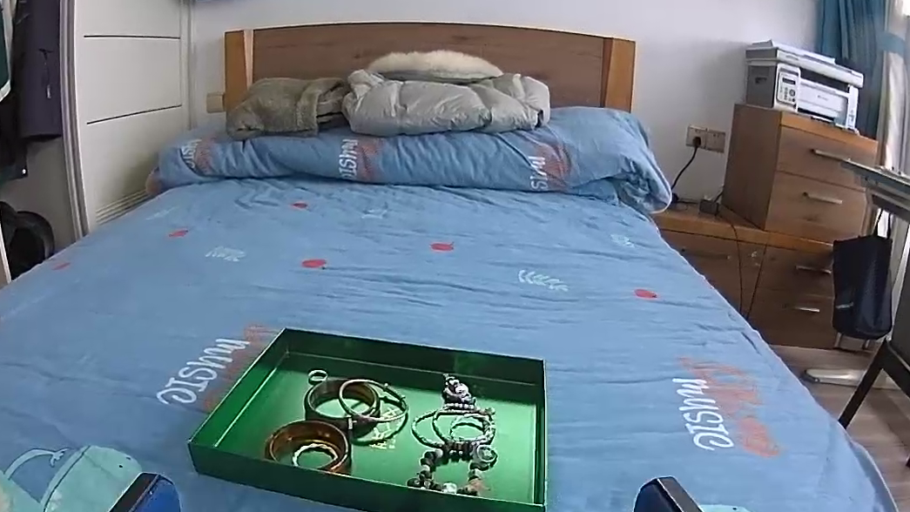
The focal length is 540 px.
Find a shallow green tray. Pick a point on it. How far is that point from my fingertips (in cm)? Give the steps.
Where the fingertips would meet: at (412, 468), depth ≈ 12.9 cm
Shallow green tray: at (256, 407), depth ≈ 53.0 cm
Ahead = object depth − fingertip depth = 53.0 − 12.9 = 40.1 cm
Right of the fingertips ≈ -15.6 cm
Down from the fingertips ≈ 5.2 cm
Total distance = √(ahead² + right² + down²) = √(40.1² + (-15.6)² + 5.2²) = 43.3 cm
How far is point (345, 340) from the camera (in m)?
0.606
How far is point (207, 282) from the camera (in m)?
0.832
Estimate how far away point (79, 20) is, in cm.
127.7
